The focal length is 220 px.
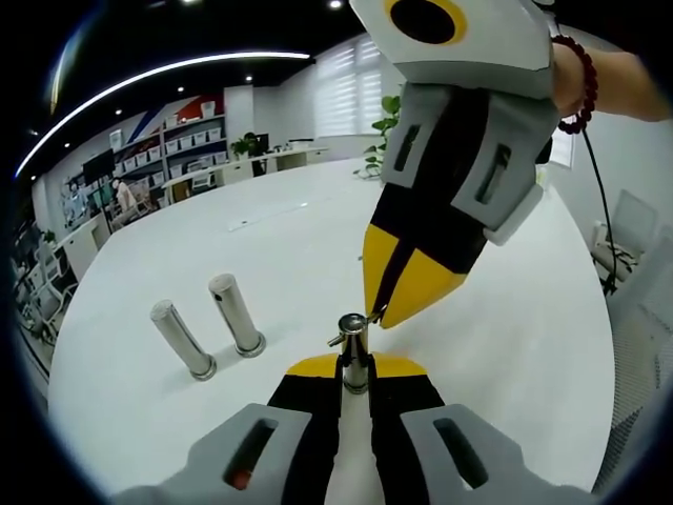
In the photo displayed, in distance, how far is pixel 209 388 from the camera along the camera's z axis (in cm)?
11.7

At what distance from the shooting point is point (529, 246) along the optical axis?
27.9 cm

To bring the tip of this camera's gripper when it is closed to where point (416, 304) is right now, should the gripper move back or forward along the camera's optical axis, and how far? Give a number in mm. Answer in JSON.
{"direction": "back", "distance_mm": 26}

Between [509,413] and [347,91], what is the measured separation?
3.871 metres

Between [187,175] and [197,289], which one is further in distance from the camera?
[187,175]

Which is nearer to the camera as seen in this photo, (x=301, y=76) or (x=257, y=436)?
(x=257, y=436)

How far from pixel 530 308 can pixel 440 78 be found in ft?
0.719

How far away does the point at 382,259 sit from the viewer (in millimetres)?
102

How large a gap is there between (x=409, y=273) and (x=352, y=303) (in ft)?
0.379

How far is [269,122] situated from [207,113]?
5.242ft

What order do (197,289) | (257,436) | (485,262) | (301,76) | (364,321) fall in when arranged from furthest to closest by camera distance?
1. (301,76)
2. (485,262)
3. (197,289)
4. (364,321)
5. (257,436)

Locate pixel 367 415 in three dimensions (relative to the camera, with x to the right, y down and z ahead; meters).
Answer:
(0.010, 0.096, 0.110)

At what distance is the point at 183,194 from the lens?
3437 millimetres

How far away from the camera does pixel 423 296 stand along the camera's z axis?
0.088 metres

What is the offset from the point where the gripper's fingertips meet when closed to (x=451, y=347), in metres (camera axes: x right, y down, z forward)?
(0.073, 0.011, 0.033)

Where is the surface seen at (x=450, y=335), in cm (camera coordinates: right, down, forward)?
(8.0, 6.3, 15.9)

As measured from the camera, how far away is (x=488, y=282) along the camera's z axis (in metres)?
0.213

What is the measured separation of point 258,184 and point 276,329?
0.716 metres

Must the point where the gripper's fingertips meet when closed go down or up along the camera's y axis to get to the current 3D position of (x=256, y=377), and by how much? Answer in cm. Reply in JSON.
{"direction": "down", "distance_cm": 2.7}

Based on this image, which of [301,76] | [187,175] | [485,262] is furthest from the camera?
[301,76]

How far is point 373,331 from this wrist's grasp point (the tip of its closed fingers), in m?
0.056

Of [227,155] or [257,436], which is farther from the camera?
[227,155]

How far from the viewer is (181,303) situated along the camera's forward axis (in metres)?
0.195

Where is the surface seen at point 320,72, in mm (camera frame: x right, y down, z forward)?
(-579, -3397, 3034)

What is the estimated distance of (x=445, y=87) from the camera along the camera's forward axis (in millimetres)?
76

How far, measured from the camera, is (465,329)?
162 millimetres

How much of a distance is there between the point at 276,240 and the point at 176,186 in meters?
4.722
